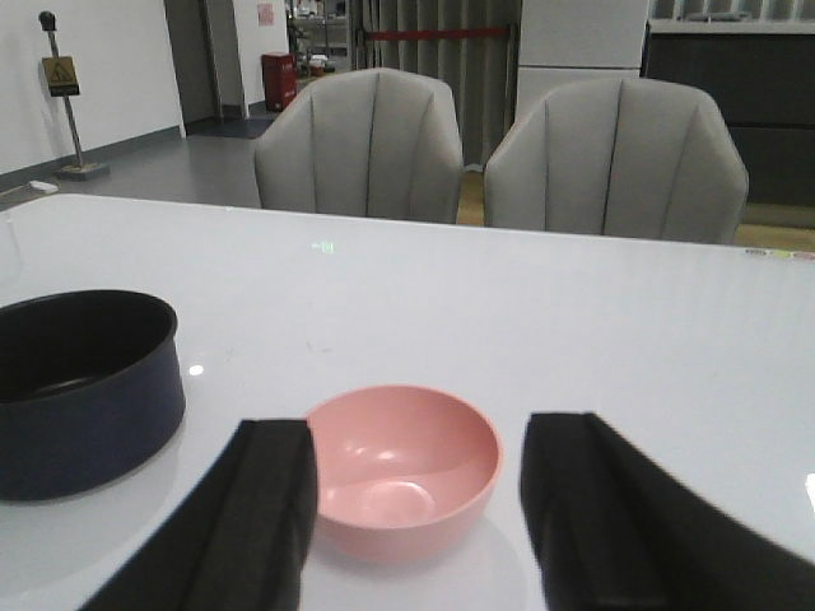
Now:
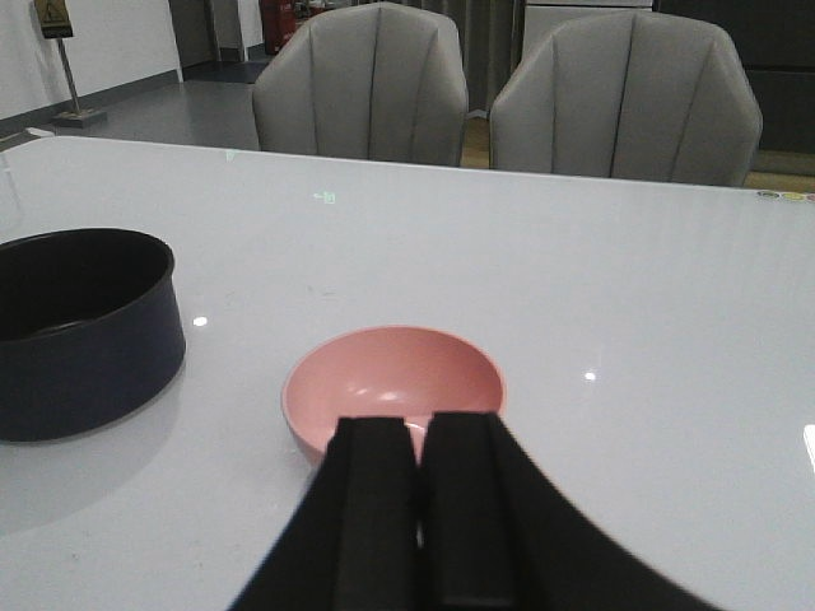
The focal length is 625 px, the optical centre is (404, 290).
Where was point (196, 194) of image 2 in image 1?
[198, 251]
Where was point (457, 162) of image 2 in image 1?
[453, 219]
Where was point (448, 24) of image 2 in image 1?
[444, 88]
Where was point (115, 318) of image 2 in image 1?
[119, 378]
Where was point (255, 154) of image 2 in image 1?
[255, 212]
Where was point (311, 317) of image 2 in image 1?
[310, 374]
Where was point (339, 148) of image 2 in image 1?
[338, 204]
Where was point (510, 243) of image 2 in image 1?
[504, 300]
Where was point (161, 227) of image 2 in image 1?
[161, 282]
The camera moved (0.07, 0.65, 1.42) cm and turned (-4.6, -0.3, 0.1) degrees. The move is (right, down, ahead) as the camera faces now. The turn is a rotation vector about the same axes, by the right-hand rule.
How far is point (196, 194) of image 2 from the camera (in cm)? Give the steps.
Same point in image 1: (198, 251)
Lens distortion: small
Corrected for the turn = (198, 251) rotated by (4.6, 0.3, -0.1) degrees = (200, 201)
Disparity in y = 201 − 194 = 7 px, too small to triangulate
Depth by eye ≈ 83.8 cm
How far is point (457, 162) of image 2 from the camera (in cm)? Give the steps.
Same point in image 1: (453, 219)
Lens distortion: small
Corrected for the turn = (453, 219) rotated by (4.6, 0.3, -0.1) degrees = (457, 167)
Disparity in y = 167 − 162 = 5 px, too small to triangulate
Depth by eye ≈ 130.3 cm
